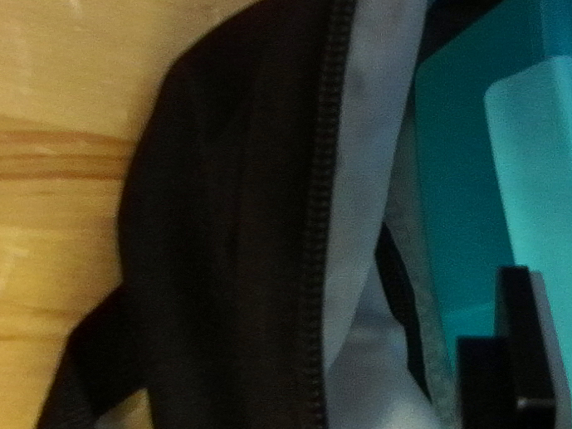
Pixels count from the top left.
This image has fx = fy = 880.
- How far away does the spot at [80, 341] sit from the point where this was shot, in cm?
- approximately 21.6 centimeters
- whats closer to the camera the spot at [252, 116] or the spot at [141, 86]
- the spot at [252, 116]
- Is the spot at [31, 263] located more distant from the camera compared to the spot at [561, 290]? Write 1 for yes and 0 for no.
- 1
